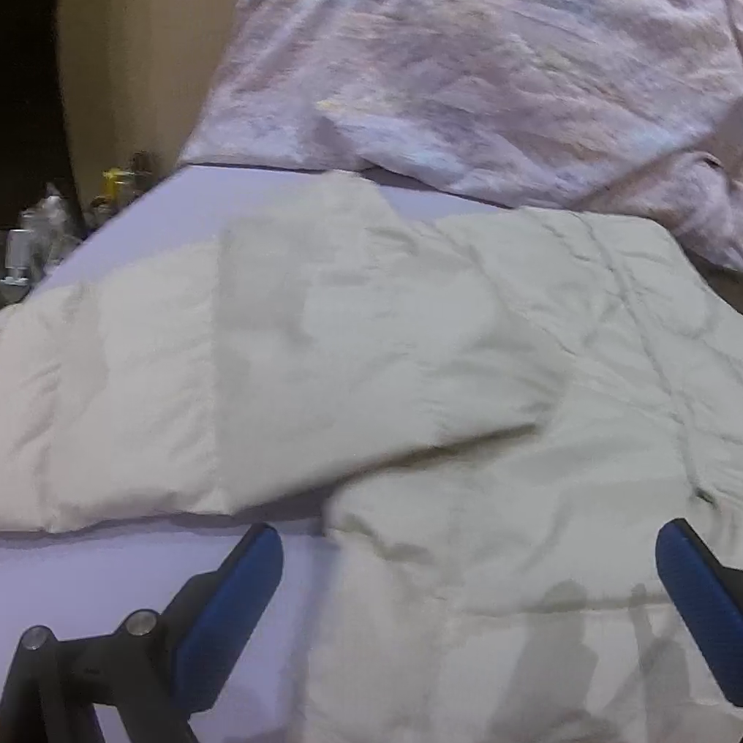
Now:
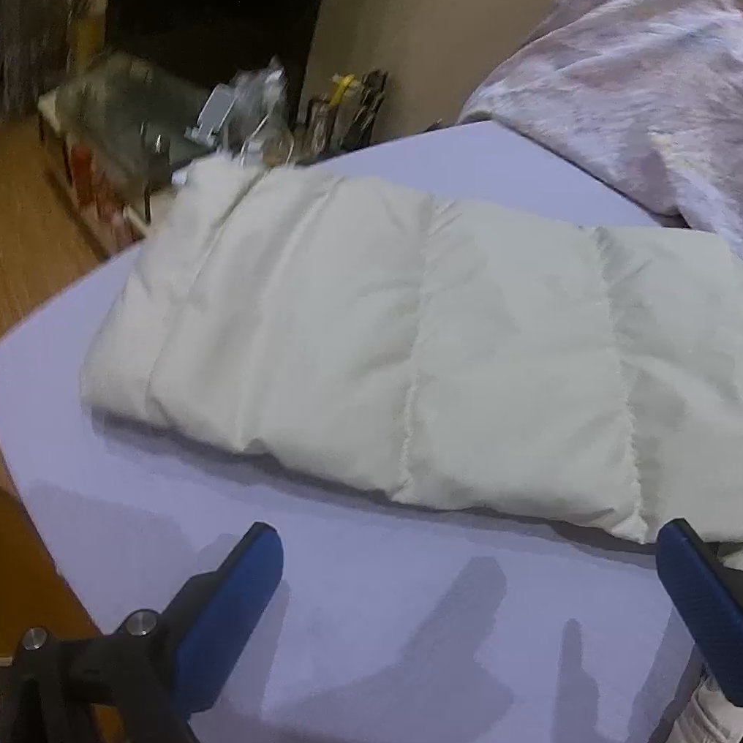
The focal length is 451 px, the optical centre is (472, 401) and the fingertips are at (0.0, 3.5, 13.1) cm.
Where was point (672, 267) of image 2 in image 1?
[263, 232]
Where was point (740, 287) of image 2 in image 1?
[336, 213]
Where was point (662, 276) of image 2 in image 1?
[251, 247]
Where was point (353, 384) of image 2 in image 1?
[9, 459]
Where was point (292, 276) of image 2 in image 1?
out of view
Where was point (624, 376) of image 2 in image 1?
[212, 362]
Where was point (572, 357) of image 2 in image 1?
[158, 368]
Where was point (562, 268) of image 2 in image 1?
[174, 288]
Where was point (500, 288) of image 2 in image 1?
[104, 338]
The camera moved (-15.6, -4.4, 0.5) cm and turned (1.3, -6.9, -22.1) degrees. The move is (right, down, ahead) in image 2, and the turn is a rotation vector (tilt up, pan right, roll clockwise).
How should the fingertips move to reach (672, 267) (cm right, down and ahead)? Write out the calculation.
Match in image 1: (263, 232)
Lens distortion: too large to triangulate
Depth by eye ≈ 22.5 cm
Right of the camera ≈ 11.1 cm
Down from the camera ≈ -7.5 cm
Offset = (right, down, depth) − fingertips = (11.1, -7.5, 22.5) − (0.0, 3.5, 13.1) = (11.1, -11.0, 9.4) cm
Between the fingers? no
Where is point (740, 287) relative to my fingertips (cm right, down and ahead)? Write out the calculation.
Match in image 1: (336, 213)
Lens distortion: too large to triangulate
Depth by eye ≈ 21.6 cm
Right of the camera ≈ 15.1 cm
Down from the camera ≈ -6.4 cm
Offset = (right, down, depth) − fingertips = (15.1, -6.4, 21.6) − (0.0, 3.5, 13.1) = (15.1, -9.9, 8.5) cm
Between the fingers? no
